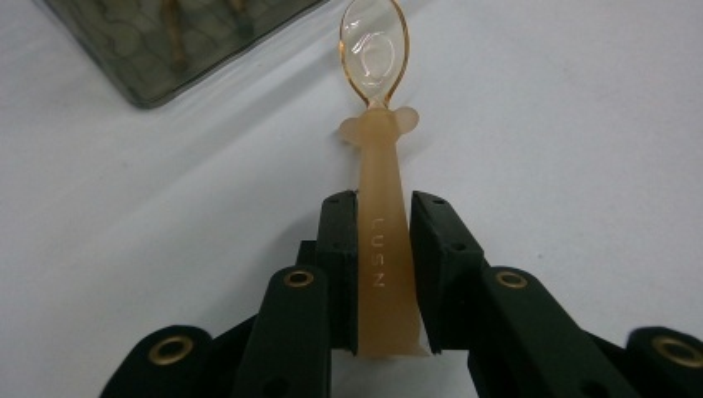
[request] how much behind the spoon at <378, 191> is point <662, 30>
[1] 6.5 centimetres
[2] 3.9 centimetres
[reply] 1
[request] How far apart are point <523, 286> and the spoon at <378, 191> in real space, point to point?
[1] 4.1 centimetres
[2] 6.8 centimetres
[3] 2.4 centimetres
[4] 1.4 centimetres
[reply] 1
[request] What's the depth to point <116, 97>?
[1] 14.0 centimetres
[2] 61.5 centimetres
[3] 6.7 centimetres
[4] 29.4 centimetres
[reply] 1
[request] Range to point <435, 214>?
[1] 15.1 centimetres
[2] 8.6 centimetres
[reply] 2
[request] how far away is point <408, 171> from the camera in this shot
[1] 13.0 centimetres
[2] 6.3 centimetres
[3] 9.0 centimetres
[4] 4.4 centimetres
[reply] 1
